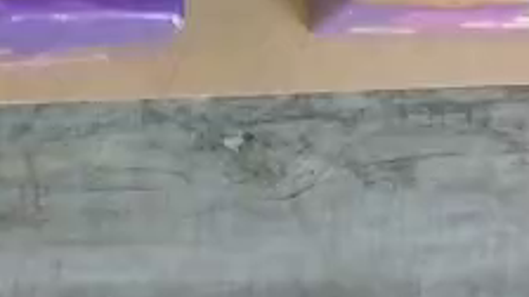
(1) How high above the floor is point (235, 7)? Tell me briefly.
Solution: Its height is 7.1 centimeters.
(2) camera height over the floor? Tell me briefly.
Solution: It's 49.9 centimeters up.
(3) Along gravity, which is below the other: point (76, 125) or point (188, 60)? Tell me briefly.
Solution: It's point (76, 125).
